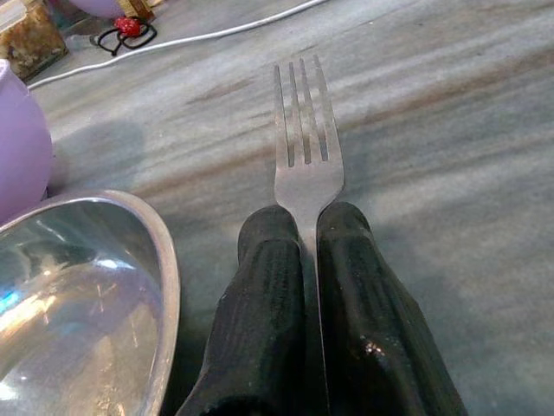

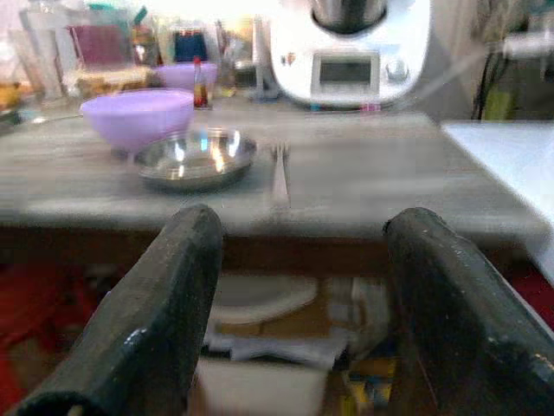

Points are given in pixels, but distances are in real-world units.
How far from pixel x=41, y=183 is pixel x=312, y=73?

Somewhere around 48.3 cm.

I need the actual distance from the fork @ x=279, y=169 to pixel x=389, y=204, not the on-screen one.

The distance is about 13.4 cm.

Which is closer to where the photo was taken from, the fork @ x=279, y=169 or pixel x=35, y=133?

Going with the fork @ x=279, y=169.

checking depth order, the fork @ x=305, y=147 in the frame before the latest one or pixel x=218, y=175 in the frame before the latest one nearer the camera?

The fork @ x=305, y=147 in the frame before the latest one is closest.

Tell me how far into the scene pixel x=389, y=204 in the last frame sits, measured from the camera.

Pixel x=389, y=204 in the last frame sits about 31.7 cm away.

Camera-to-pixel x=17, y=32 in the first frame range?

38.4 cm or so.

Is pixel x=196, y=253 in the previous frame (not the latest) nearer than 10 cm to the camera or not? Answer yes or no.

No

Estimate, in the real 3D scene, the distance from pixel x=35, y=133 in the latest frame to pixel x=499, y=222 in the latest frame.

That's roughly 66.2 cm.

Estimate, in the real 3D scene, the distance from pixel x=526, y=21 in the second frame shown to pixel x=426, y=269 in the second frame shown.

About 80.7 cm.

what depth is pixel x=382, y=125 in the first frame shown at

About 13.9 cm from the camera.

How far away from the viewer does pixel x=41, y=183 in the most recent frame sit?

That's 38.8 cm.

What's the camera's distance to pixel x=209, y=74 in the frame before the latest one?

I'd say 24.0 cm.

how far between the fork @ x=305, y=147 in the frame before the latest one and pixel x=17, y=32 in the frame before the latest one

Estimated: 41.7 cm.

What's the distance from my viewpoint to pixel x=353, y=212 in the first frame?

9.4 cm from the camera.

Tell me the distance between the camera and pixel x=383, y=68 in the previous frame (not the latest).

Estimated at 16.5 cm.

